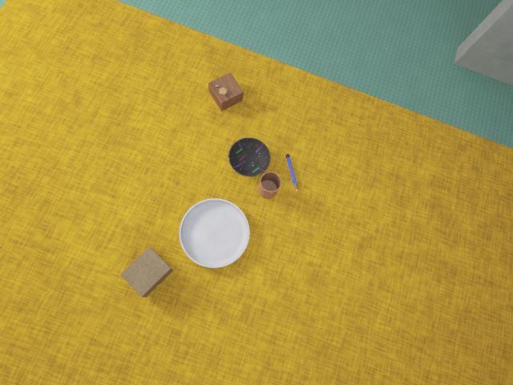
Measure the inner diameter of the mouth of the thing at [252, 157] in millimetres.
110
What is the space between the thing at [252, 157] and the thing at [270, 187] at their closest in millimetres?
13
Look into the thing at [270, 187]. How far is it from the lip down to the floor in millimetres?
64
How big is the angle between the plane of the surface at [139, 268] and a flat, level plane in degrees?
0
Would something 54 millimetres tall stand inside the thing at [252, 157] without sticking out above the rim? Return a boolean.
False
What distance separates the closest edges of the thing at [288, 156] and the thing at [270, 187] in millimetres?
47
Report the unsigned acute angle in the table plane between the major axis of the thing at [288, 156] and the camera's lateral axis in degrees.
77
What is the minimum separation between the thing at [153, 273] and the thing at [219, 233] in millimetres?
49
